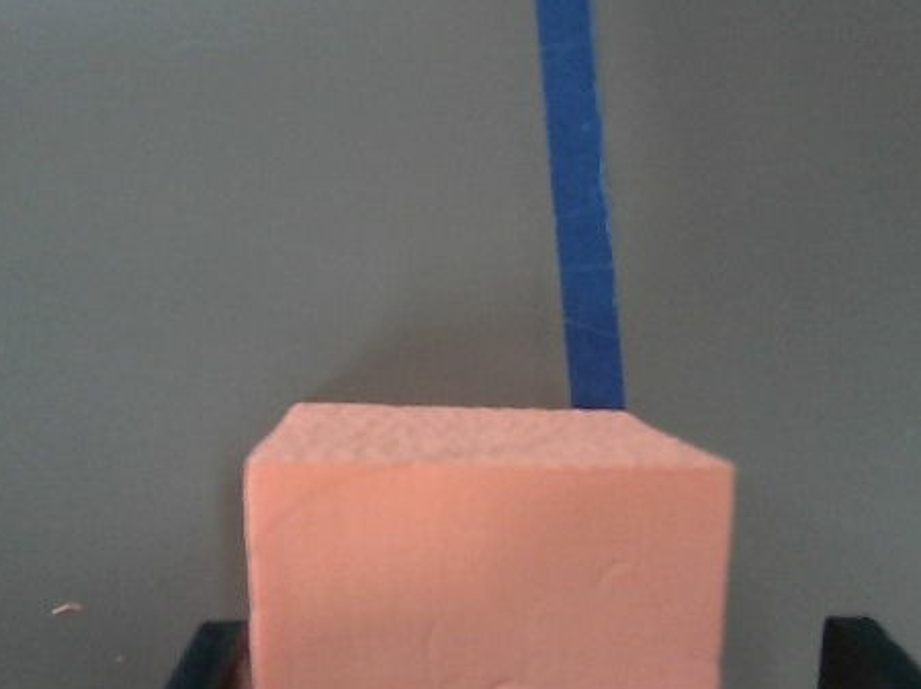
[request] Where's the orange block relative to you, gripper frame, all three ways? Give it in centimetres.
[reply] Left by 0.8 cm, up by 2.7 cm, back by 4.0 cm
